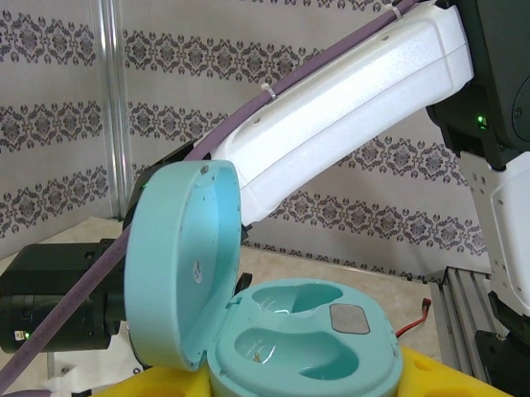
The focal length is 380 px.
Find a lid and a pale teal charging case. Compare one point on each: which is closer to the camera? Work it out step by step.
Lid: pixel (175, 320), depth ≈ 5.9 cm
Pale teal charging case: pixel (301, 352), depth ≈ 8.1 cm
Comparison: 5.9 < 8.1
Answer: lid
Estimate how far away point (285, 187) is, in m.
0.240
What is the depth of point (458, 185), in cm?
69.7
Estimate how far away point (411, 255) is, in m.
0.768
